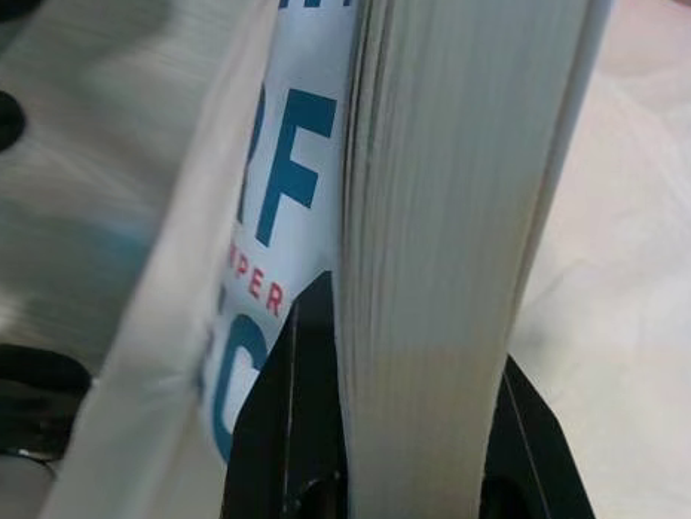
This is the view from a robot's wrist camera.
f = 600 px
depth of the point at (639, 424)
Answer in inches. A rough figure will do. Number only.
7
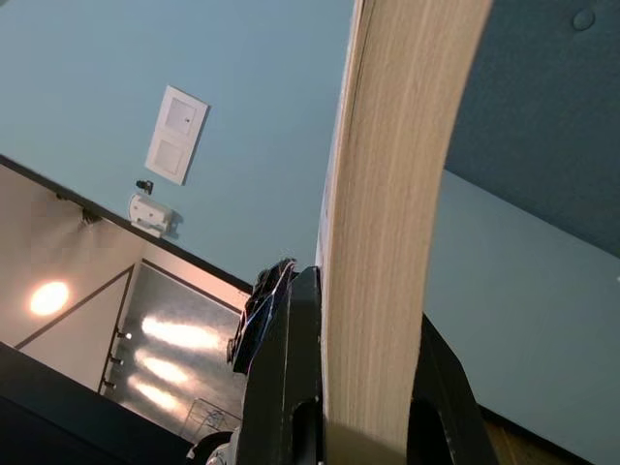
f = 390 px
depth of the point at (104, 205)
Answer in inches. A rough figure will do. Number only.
32
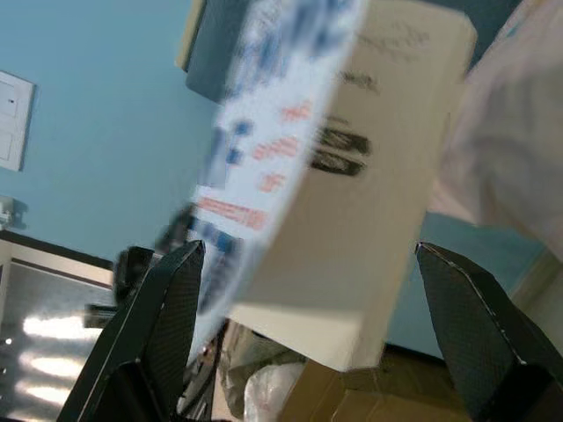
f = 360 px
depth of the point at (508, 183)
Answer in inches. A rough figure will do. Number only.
15
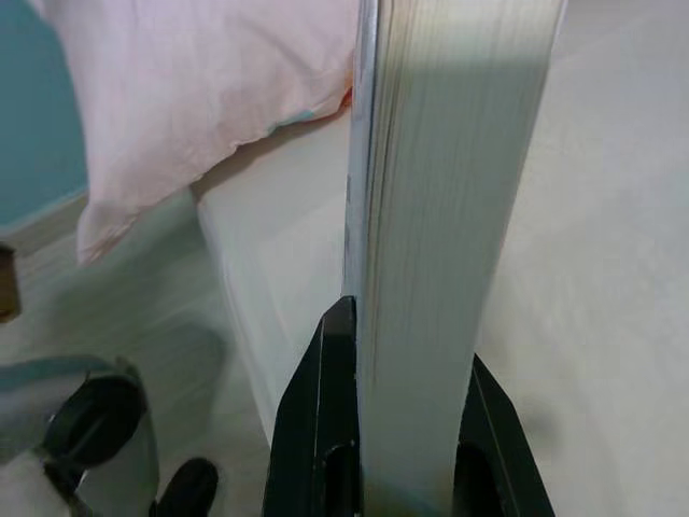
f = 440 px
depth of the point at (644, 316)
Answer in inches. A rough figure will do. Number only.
8
